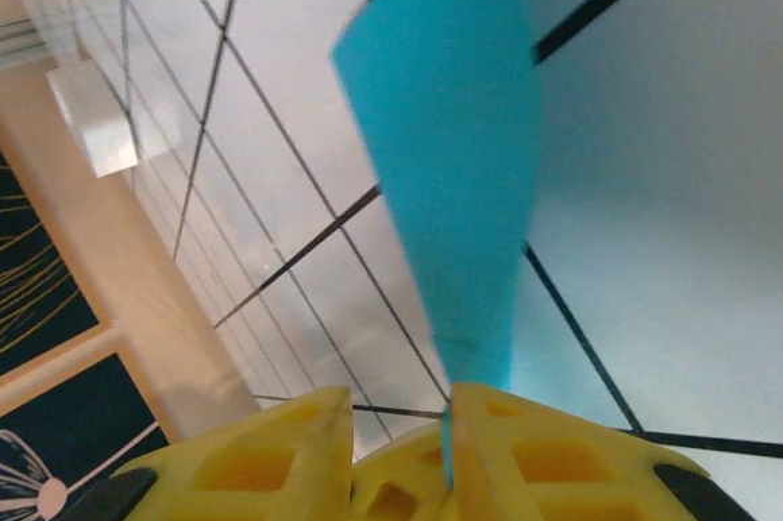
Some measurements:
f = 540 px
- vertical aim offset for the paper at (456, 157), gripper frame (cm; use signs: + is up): 1.9
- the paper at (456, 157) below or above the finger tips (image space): above
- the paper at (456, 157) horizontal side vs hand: right
